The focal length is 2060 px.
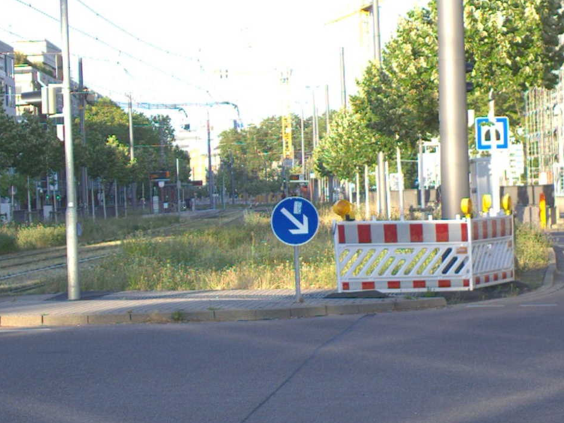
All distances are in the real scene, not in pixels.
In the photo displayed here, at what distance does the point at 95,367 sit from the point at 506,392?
4300 millimetres

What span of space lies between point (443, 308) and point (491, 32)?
24.9 feet

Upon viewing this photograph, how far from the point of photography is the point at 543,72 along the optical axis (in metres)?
32.3

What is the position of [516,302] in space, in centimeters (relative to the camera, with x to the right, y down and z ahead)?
(309, 119, 2720)

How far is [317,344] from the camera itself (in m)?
20.6

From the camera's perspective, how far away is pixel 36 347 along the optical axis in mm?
20381

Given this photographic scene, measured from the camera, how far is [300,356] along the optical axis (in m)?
18.9

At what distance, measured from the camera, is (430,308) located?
2565cm

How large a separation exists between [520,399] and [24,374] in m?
4.72

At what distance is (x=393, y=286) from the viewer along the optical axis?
27.0 m

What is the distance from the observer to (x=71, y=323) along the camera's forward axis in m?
23.5

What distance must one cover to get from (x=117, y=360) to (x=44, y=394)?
3.02m

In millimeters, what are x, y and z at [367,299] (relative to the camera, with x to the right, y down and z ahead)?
(1070, 1097, 25739)

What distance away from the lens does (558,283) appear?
30.6 metres

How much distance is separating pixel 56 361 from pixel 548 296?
10.7m

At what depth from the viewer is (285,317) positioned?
2447 centimetres

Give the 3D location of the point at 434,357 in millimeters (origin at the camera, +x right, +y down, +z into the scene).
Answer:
(1365, 1300, 18385)
